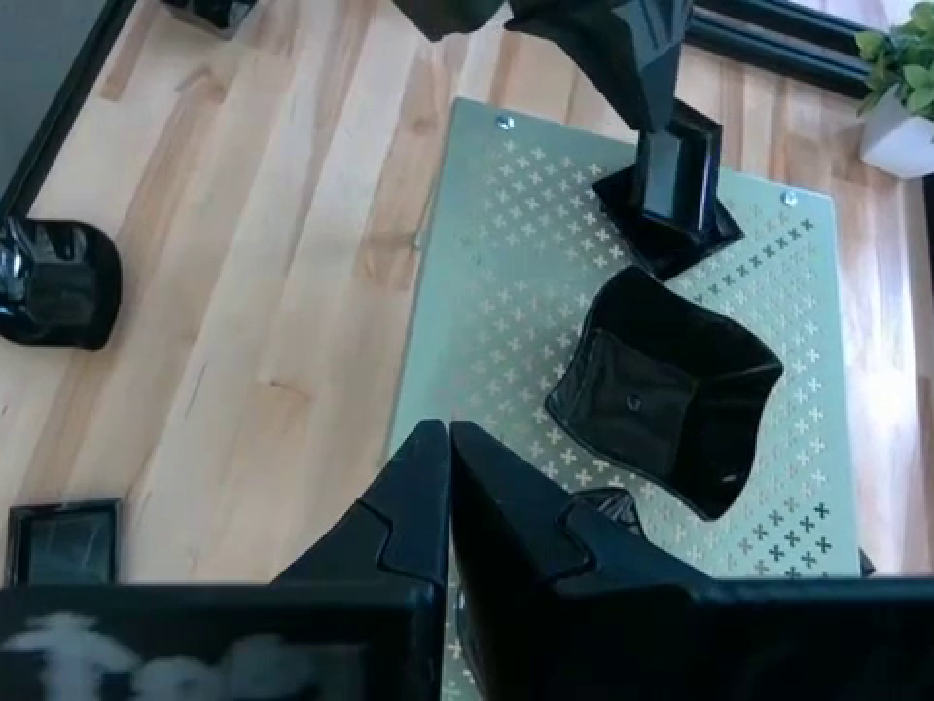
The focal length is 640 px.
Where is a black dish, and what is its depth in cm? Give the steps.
Position in the image: (658, 400)
Endpoints: (627, 466), (714, 314)
Apparent span = √((714 - 627)² + (466 - 314)²) = 175 px
Physical span ≈ 7.9 cm
Depth = focal length × physical span / apparent span = 640 × 7.9 / 175 = 28.9 cm
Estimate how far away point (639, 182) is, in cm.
32.2
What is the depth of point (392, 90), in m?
0.526
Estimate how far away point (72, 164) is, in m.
0.459
